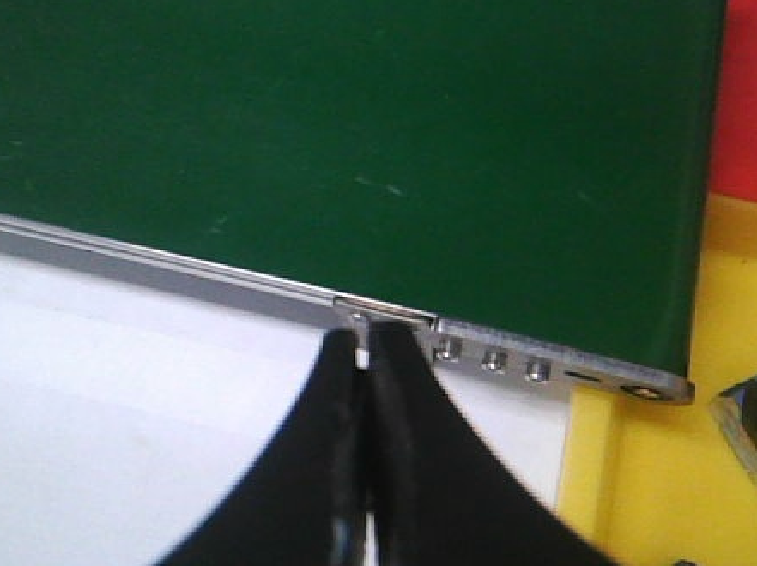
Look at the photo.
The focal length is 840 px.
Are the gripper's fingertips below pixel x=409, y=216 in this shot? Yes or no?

Yes.

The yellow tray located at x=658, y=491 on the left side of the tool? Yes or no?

No.

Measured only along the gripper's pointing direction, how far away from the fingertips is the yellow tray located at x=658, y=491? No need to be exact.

I'd say 6 in.

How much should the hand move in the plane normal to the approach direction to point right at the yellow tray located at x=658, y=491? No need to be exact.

You'd move 4 in to the right and 6 in down.

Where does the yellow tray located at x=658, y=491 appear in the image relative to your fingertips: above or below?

In the image, the yellow tray located at x=658, y=491 is below the fingertips.

